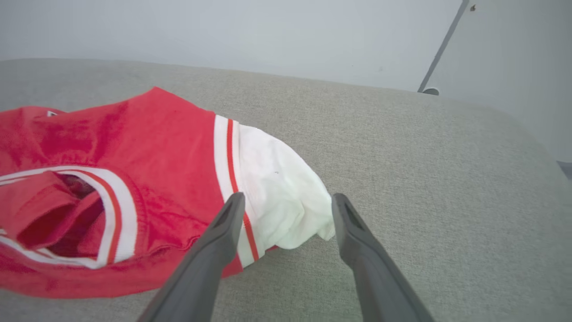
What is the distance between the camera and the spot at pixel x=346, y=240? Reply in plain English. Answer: The camera is 0.084 m from the spot at pixel x=346, y=240.
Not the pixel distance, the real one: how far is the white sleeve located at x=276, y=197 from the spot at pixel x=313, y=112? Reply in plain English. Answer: That's roughly 0.183 m.
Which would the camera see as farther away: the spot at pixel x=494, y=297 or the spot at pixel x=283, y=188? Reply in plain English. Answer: It would be the spot at pixel x=494, y=297.
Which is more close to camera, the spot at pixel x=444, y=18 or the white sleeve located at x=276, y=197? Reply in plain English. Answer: The white sleeve located at x=276, y=197 is nearer.
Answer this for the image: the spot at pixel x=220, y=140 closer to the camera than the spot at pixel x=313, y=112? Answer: yep
